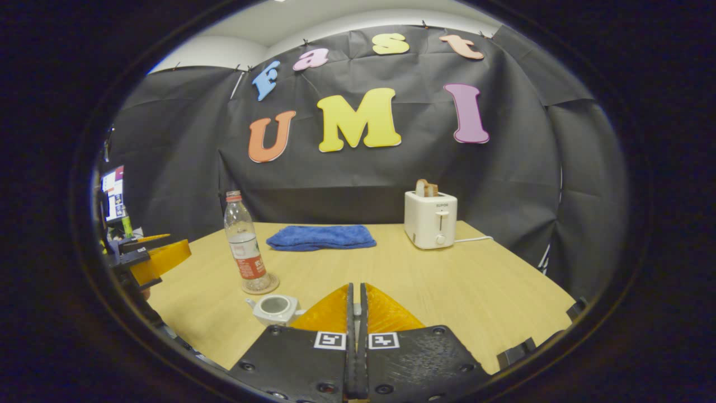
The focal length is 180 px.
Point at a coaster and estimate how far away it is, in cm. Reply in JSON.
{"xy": [274, 283], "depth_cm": 34.3}
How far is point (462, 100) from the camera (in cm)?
47.3
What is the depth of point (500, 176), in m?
0.54
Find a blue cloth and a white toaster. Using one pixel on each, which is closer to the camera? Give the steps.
Blue cloth: pixel (342, 237), depth ≈ 58.9 cm
White toaster: pixel (431, 211), depth ≈ 46.0 cm
Depths: 46.0 < 58.9
Answer: white toaster
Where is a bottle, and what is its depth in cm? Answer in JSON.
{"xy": [237, 217], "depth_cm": 26.6}
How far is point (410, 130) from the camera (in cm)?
60.9
